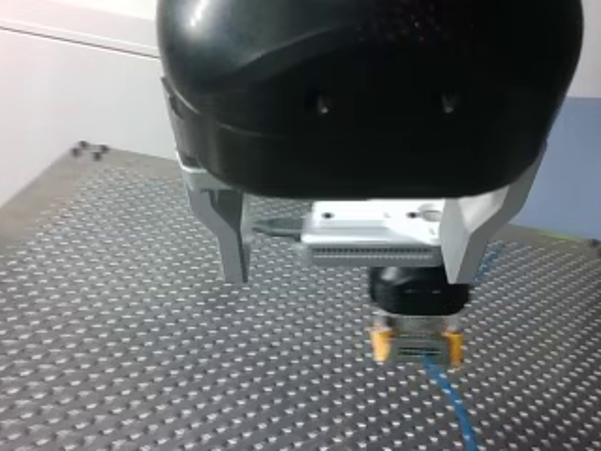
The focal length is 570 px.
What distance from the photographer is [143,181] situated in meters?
0.781

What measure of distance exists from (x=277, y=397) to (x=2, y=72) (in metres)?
1.137

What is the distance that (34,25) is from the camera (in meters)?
1.240

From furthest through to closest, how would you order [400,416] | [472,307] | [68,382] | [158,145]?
1. [158,145]
2. [472,307]
3. [400,416]
4. [68,382]

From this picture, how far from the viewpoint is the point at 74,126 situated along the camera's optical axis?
4.381ft

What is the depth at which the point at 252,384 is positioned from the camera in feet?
1.591

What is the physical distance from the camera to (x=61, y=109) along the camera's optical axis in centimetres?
131.6

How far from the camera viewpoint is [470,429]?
478 mm

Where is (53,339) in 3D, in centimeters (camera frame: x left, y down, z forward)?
(21.1, 9.7, 48.9)

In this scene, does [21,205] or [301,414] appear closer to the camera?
[301,414]

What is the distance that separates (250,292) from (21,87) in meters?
0.979

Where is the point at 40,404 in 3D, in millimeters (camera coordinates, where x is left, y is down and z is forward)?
(195, 134, 427)

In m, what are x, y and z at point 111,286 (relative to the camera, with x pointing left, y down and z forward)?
(0.187, 0.061, 0.567)

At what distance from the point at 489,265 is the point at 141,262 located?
17.04 inches

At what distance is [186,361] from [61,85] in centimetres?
100.2

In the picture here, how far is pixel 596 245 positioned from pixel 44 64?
3.765 feet

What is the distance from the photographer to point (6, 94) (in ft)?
4.296

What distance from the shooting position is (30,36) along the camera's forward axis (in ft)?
4.067

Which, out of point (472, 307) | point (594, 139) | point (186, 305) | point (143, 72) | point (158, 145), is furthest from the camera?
point (158, 145)

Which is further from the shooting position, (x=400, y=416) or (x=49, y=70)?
(x=49, y=70)

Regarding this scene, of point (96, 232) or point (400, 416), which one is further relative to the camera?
point (96, 232)

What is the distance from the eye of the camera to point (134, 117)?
1.311 meters

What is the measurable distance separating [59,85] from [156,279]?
0.877 metres
